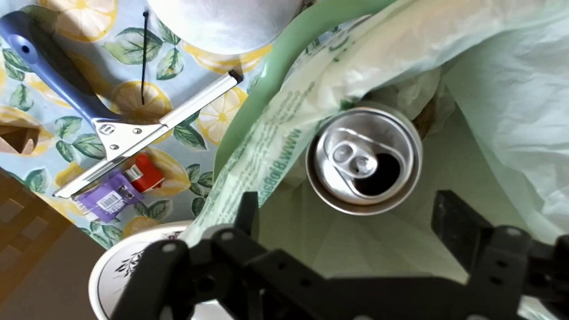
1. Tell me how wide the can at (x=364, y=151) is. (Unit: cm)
5.6 cm
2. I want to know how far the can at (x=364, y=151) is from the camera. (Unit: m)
0.149 m
